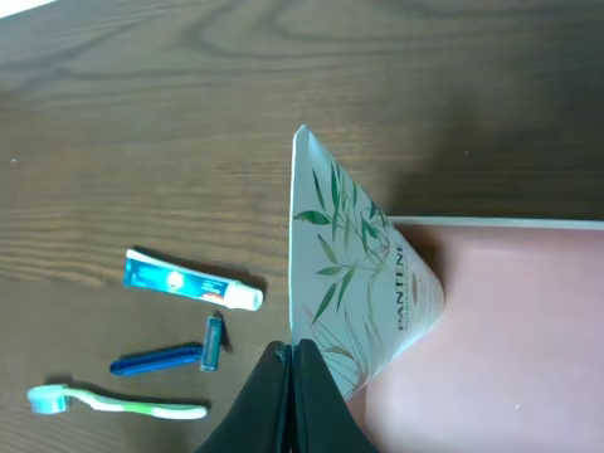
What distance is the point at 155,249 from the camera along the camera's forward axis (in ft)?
1.20

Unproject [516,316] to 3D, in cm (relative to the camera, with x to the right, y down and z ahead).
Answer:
(13.5, 5.7, 26.1)

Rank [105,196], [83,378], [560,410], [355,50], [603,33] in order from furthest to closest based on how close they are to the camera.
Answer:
[105,196]
[83,378]
[355,50]
[603,33]
[560,410]

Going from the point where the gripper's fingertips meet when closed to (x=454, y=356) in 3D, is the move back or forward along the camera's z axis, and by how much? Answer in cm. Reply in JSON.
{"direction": "forward", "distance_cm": 17.4}

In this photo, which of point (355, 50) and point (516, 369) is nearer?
point (516, 369)

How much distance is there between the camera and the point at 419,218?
0.914ft

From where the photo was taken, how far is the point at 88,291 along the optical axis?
0.39 metres

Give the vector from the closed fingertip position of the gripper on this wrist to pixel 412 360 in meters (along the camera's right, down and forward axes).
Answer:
(0.077, 0.055, 0.181)

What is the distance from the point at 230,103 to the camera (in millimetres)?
369

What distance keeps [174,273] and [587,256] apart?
0.29m

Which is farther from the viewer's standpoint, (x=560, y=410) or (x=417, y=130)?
(x=417, y=130)

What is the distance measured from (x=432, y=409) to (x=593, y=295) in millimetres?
120

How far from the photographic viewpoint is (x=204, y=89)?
0.38 meters

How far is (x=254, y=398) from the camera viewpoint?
0.07m

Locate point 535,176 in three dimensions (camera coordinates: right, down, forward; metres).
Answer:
(0.154, -0.033, 0.273)

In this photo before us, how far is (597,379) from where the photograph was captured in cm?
24.0

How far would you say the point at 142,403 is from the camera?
1.108 ft

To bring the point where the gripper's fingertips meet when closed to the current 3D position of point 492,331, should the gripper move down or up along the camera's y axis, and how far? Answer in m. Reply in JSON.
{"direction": "down", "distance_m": 0.033}

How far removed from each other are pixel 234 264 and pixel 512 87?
246mm

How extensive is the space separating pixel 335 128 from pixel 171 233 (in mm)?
170

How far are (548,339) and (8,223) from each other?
520 millimetres

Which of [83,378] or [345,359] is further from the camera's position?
[83,378]

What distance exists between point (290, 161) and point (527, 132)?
17.3 centimetres

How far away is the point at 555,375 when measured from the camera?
24.8 centimetres

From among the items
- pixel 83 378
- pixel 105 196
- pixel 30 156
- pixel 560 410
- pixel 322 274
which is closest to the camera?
pixel 322 274

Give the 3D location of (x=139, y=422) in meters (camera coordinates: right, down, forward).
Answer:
(-0.138, 0.165, 0.339)

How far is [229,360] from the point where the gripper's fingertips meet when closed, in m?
0.24
